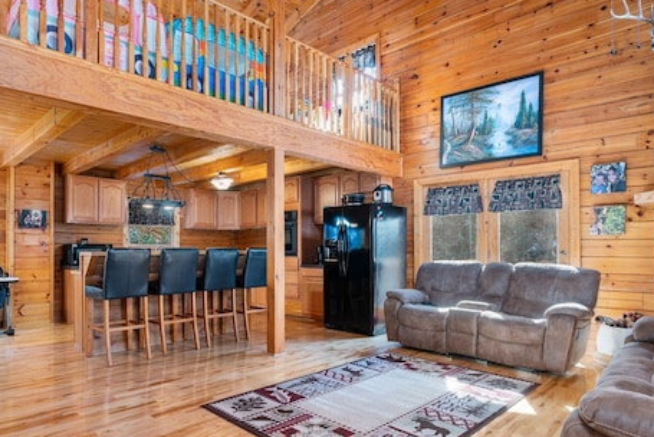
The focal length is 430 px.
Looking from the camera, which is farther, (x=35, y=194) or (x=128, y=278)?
(x=35, y=194)

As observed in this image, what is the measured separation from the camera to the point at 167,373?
3562 millimetres

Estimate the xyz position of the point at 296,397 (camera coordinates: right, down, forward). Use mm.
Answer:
(-220, 1298, 2992)

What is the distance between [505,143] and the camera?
5.17m

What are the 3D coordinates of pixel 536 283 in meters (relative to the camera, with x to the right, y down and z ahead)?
(2.04, 0.65, 4.17)

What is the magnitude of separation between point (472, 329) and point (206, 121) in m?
3.06

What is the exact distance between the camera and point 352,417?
8.67 ft

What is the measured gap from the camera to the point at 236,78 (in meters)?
4.04

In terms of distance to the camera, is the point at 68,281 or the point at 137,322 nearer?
the point at 137,322

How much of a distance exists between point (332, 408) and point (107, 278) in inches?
98.1

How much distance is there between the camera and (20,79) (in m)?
2.73

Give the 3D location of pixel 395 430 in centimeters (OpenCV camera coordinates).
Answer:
(41, 126, 244)

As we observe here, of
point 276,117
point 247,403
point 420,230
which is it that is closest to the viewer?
point 247,403

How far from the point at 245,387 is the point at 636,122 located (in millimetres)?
4415

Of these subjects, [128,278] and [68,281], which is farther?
[68,281]

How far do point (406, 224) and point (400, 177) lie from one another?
2.29 ft

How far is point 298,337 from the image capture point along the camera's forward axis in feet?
16.9

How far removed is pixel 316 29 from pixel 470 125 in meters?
3.52

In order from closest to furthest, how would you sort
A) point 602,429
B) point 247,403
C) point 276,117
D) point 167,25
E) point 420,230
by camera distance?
point 602,429 < point 247,403 < point 167,25 < point 276,117 < point 420,230

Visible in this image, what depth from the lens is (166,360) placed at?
3981 mm

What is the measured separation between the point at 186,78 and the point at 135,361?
103 inches

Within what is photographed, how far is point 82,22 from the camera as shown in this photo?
3042 mm

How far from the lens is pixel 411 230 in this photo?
5926 mm
